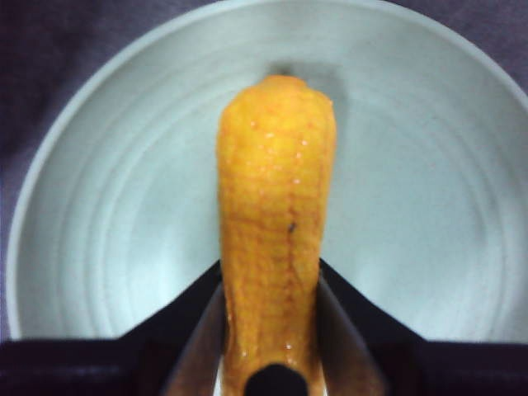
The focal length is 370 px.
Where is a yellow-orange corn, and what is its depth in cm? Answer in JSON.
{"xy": [275, 143], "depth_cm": 10.4}
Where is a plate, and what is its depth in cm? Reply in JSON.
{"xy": [114, 233], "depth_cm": 14.0}
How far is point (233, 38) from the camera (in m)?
0.123
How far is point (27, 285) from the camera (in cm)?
12.6
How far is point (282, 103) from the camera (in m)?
0.108
